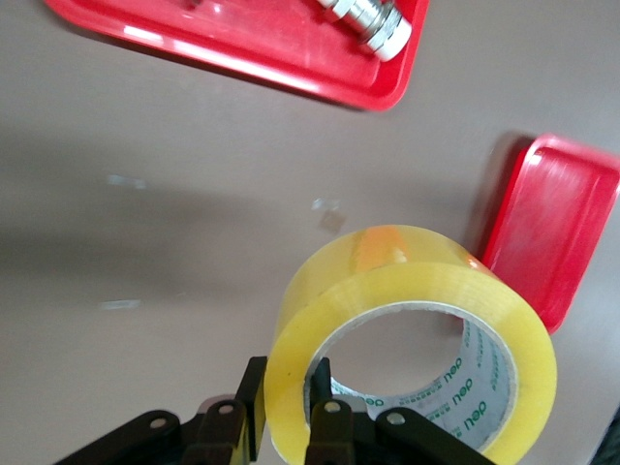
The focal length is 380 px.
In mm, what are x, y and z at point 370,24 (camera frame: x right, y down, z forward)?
(56, -206, 363)

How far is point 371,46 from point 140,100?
0.746ft

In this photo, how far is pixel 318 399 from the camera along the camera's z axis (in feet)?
0.417

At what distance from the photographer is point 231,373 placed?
18.58 inches

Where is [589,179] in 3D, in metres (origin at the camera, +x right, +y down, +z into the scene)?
(0.482, -0.099, 0.649)

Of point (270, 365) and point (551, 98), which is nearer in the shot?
point (270, 365)

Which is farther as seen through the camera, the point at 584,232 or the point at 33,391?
the point at 584,232

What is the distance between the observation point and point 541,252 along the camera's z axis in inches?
26.07

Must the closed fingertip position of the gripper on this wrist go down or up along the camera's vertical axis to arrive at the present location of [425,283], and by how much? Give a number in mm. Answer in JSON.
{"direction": "up", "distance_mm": 47}

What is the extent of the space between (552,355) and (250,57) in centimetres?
33.7

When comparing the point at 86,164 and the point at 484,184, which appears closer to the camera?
the point at 86,164

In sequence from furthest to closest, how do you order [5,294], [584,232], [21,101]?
[584,232]
[5,294]
[21,101]

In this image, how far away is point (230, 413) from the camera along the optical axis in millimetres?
116

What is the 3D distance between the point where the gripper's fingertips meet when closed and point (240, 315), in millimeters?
298

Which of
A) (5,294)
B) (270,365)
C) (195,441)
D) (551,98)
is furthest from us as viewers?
(551,98)

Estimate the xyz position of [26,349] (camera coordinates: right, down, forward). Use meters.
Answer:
(-0.280, 0.110, 0.364)

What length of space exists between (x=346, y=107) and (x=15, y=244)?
0.351 metres

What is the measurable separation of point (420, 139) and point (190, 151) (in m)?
0.283

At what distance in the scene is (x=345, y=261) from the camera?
0.139m

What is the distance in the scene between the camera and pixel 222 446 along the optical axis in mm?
93

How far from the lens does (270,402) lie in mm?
139

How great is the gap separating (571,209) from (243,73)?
24.14 inches

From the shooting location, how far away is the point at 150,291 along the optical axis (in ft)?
1.301

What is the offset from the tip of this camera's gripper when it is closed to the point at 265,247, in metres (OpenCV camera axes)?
(-0.044, -0.050, 0.272)

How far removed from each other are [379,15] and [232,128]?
17.9 cm

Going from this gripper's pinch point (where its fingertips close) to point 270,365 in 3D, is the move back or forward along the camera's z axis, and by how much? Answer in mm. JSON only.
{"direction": "back", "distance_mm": 30}

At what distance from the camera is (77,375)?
39.3 cm
